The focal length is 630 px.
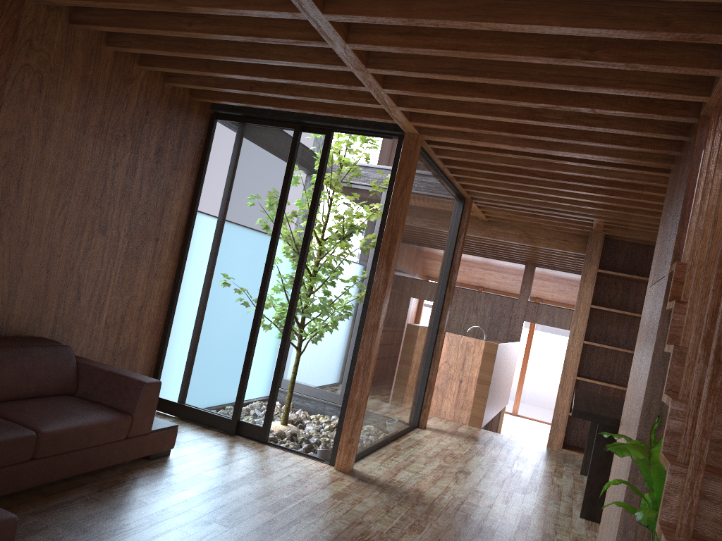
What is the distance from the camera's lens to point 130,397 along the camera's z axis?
3364 millimetres

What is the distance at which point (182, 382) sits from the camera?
4.60 meters

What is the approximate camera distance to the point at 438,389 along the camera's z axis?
273 inches

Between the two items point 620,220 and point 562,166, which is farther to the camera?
point 620,220

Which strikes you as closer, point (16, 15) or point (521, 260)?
point (16, 15)

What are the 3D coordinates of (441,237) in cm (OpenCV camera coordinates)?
(63, -33, 562)

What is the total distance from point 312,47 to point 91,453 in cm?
233

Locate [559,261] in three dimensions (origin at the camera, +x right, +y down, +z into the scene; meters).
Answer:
(2.51, -0.17, 8.35)

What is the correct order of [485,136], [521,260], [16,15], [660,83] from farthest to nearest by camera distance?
[521,260], [485,136], [16,15], [660,83]

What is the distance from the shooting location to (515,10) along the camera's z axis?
2.35 meters

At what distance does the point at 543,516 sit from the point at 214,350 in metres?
2.53

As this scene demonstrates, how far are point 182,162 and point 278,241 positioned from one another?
0.90 meters

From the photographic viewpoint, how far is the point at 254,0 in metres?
2.72

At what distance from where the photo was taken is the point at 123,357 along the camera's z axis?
4.33m

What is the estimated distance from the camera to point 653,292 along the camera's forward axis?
3.30 meters

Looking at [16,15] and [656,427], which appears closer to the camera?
[656,427]

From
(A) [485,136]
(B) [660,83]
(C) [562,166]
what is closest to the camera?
(B) [660,83]

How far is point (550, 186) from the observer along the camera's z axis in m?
4.91

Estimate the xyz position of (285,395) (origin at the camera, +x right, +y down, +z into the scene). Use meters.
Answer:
(-0.90, 1.28, 6.57)

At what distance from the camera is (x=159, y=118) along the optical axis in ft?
13.8

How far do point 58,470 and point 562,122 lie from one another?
3.05 m

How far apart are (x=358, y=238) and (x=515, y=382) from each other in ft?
19.4

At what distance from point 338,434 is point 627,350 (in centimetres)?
353
